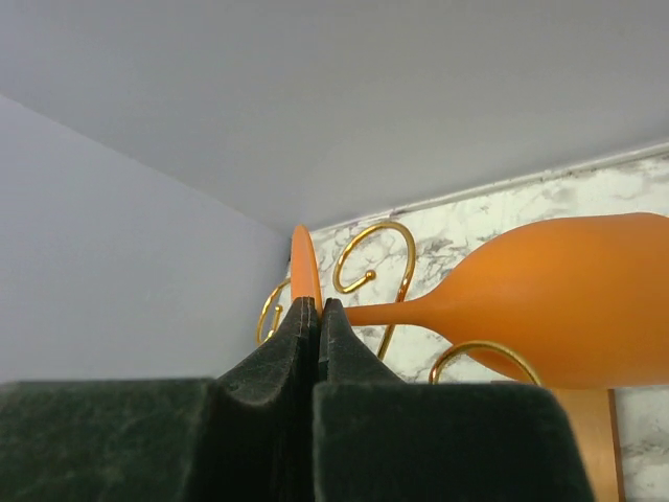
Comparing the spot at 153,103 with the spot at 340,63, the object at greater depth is the spot at 153,103.
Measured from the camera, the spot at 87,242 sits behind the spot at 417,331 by 13.2 cm.
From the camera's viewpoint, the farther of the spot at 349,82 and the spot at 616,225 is the spot at 349,82.
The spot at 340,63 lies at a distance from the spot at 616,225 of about 38.7 cm.
